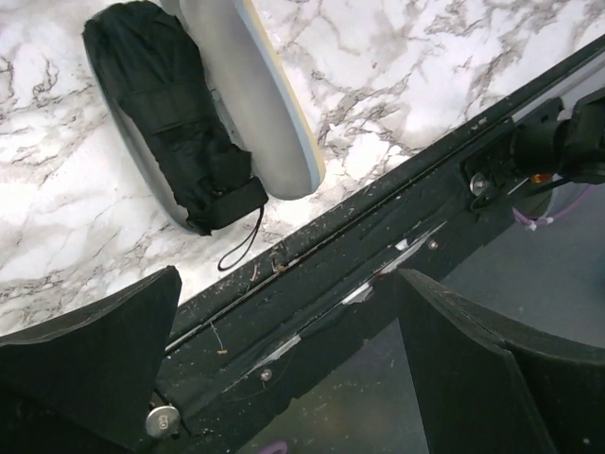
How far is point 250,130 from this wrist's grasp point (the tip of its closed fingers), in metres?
0.187

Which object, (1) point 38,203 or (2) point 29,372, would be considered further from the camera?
(1) point 38,203

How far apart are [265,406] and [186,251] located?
177 mm

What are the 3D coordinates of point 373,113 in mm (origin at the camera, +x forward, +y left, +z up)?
(394, -73, 126)

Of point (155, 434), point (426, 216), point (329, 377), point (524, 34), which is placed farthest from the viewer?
point (524, 34)

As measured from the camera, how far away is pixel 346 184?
389 millimetres

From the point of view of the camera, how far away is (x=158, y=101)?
256mm

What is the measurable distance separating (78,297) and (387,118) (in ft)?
1.118

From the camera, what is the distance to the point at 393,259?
0.421m

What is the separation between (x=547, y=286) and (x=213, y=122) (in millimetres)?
521

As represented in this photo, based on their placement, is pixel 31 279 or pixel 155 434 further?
pixel 155 434

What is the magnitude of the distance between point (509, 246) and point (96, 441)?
52.3 cm

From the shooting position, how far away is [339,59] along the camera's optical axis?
0.371 m

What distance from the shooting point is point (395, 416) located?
0.444 m

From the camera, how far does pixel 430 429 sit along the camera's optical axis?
11.0 centimetres

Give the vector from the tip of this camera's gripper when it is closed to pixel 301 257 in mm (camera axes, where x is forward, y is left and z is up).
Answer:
(230, -2, -8)

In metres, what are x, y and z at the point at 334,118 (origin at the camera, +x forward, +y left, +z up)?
(0.376, -0.030, 0.114)

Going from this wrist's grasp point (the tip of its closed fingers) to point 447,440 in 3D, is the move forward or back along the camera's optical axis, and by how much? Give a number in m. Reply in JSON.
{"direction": "back", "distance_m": 0.052}

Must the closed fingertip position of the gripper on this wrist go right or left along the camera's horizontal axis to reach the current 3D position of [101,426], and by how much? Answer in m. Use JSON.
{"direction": "left", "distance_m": 0.044}

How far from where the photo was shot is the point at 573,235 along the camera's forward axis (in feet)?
1.799

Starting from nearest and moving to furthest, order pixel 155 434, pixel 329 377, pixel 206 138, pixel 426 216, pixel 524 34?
pixel 206 138 → pixel 155 434 → pixel 329 377 → pixel 426 216 → pixel 524 34

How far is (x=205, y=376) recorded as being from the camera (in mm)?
348

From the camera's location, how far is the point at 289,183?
30.2cm

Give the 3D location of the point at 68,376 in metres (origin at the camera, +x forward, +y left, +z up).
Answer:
(0.077, 0.050, -0.031)

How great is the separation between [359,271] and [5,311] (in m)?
0.316

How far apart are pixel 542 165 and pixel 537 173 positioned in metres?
0.023

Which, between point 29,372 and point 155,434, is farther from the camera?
point 155,434
